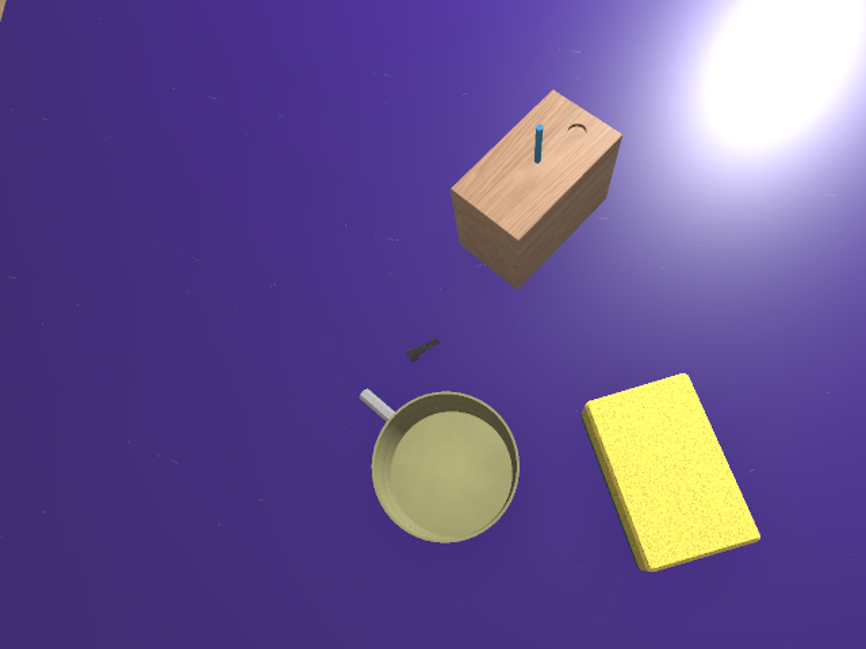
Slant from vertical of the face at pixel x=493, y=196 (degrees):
90
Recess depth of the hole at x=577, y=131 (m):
0.003
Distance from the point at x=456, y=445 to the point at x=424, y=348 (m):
0.074
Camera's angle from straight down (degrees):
21
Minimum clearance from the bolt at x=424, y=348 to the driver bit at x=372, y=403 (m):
0.036
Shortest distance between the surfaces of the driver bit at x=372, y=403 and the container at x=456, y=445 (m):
0.011
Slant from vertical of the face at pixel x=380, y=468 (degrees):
4
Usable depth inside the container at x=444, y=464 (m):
0.042
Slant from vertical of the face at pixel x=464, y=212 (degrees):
0
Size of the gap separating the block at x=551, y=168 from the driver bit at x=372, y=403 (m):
0.129
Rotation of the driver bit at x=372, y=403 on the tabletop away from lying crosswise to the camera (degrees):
41
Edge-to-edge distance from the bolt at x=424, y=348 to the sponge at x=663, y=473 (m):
0.112
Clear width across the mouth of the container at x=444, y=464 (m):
0.089
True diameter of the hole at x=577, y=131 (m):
0.012
